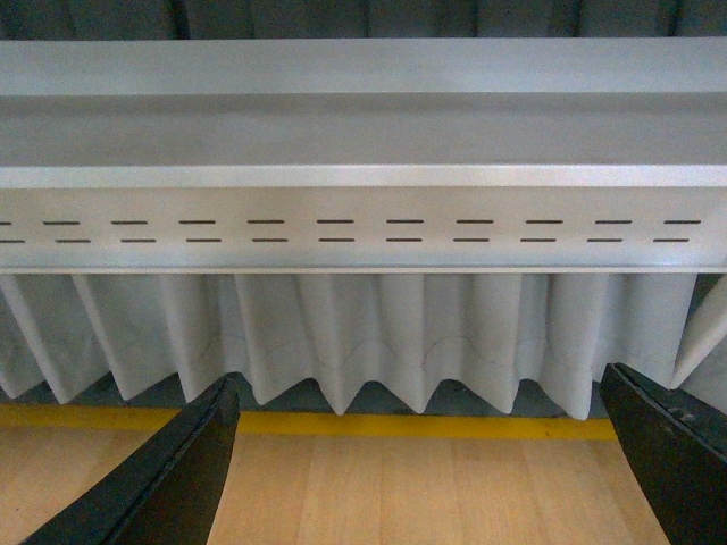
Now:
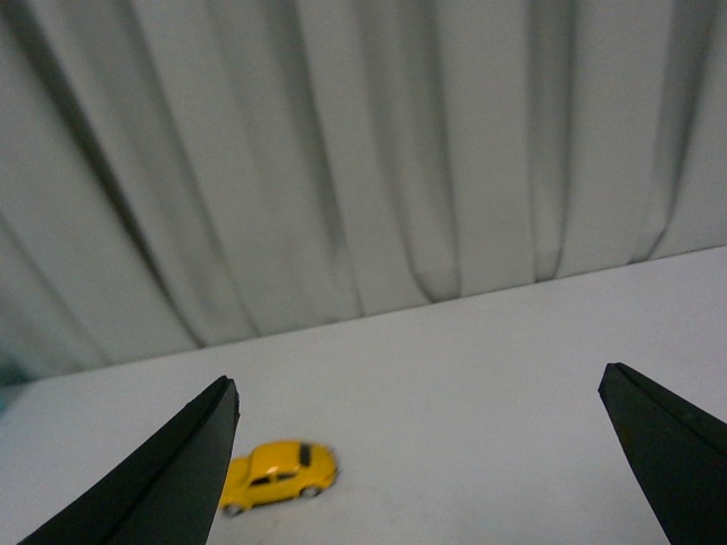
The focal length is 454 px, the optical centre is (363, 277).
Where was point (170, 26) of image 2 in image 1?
out of view
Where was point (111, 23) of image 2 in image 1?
out of view
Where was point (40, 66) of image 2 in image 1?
out of view
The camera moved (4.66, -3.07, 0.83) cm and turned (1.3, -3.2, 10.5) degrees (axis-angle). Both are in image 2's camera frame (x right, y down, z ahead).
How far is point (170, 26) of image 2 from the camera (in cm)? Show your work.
Match in image 1: out of view, so can't triangulate
Estimated depth ≈ 38.4 cm
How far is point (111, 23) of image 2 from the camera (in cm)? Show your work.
Match in image 1: out of view, so can't triangulate
Estimated depth ≈ 39.7 cm
